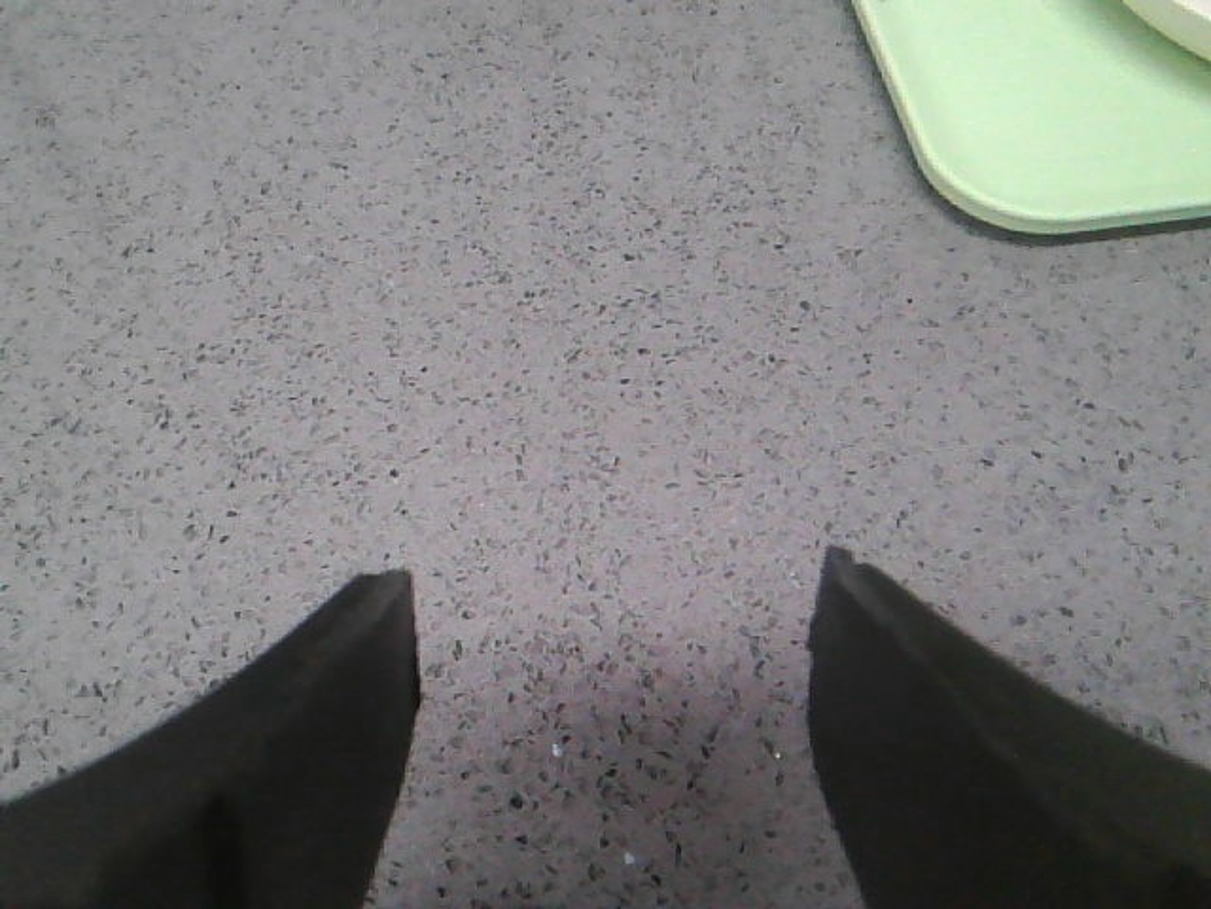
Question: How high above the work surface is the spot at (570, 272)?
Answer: About 0.0 cm

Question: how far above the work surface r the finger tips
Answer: About 9.9 cm

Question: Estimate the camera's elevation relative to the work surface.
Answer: About 21.5 cm

